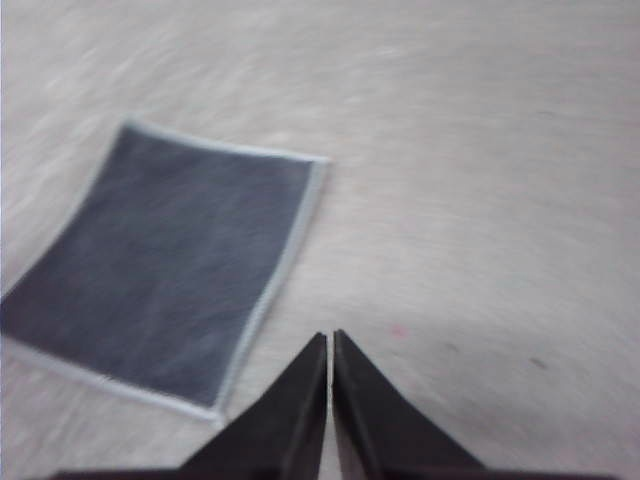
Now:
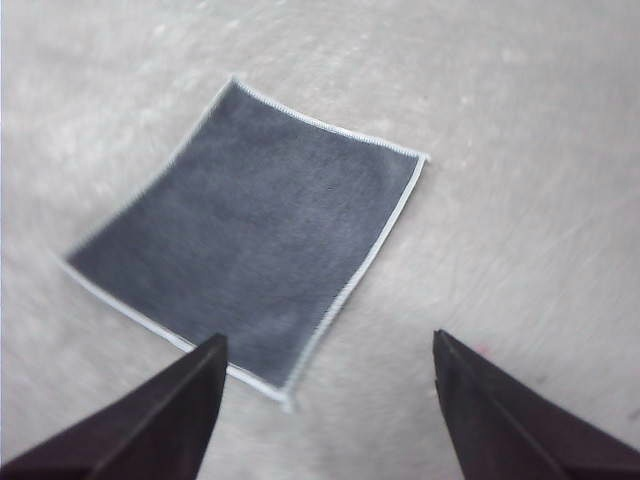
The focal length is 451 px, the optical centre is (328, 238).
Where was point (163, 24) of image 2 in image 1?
[54, 76]
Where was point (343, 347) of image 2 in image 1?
[268, 354]
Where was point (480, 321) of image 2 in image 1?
[391, 301]
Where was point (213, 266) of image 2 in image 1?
[131, 303]
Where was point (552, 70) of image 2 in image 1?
[427, 60]
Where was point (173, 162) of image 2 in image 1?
[79, 209]
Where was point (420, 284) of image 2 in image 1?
[333, 279]
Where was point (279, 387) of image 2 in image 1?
[209, 406]
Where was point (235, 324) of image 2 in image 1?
[160, 355]
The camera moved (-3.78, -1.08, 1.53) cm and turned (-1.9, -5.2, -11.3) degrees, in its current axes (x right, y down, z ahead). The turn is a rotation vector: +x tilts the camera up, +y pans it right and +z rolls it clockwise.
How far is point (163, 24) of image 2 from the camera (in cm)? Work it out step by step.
Match in image 1: (54, 76)
Lens distortion: small
With the camera's turn undone = (54, 76) rotated by (1.9, 5.2, 11.3) degrees = (140, 22)
Shift in x = 140 − 163 = -23 px
Pixels from centre = 140 − 328 = -188 px
Depth = (focal length × move right − pixels from centre × move ahead) / shift = (451 × (-3.78) − (-188) × 1.53) / (-23) = (-1704.78 − (-287.64)) / (-23) = -1417.14 / (-23) = 61.6 cm
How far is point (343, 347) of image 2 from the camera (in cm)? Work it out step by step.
Match in image 1: (268, 354)
Lens distortion: small
With the camera's turn undone = (268, 354) rotated by (1.9, 5.2, 11.3) degrees = (290, 327)
Shift in x = 290 − 343 = -53 px
Pixels from centre = 290 − 328 = -38 px
Depth = (focal length × move right − pixels from centre × move ahead) / shift = (451 × (-3.78) − (-38) × 1.53) / (-53) = (-1704.78 − (-58.14)) / (-53) = -1646.64 / (-53) = 31.1 cm
